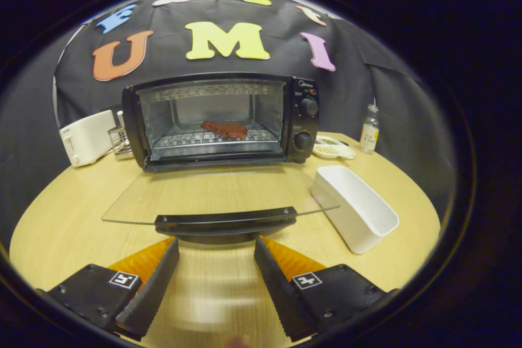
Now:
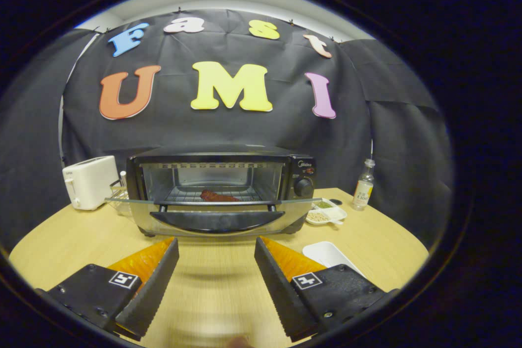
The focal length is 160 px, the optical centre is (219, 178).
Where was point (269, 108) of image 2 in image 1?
[267, 56]
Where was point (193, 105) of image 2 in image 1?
[188, 55]
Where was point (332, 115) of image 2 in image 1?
[332, 68]
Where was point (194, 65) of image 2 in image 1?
[187, 26]
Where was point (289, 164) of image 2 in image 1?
[290, 83]
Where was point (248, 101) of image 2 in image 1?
[245, 50]
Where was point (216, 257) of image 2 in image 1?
[221, 183]
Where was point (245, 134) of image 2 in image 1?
hidden
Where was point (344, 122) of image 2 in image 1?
[344, 77]
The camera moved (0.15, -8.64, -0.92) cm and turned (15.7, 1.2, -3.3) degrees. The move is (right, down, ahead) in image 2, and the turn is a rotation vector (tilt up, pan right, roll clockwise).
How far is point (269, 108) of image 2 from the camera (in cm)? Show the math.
Same point in image 1: (267, 56)
Lens distortion: too large to triangulate
Depth by eye ~ 59.7 cm
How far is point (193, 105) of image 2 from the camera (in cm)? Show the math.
Same point in image 1: (188, 55)
Lens distortion: too large to triangulate
Depth by eye ~ 57.4 cm
